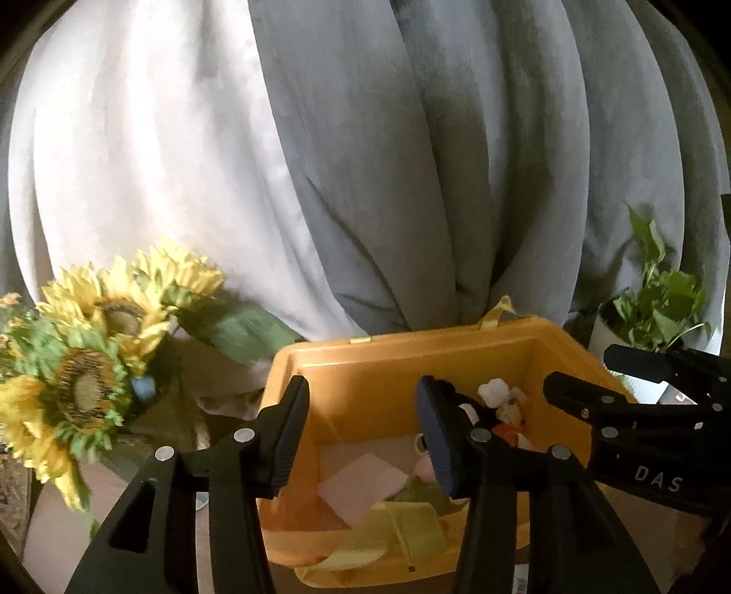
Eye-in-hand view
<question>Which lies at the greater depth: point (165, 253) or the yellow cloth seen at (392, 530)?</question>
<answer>point (165, 253)</answer>
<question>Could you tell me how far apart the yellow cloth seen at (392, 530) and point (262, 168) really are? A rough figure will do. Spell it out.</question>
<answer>thirty-two centimetres</answer>
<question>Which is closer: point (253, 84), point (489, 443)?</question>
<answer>point (489, 443)</answer>
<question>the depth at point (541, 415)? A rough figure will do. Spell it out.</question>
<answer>twenty-six centimetres</answer>
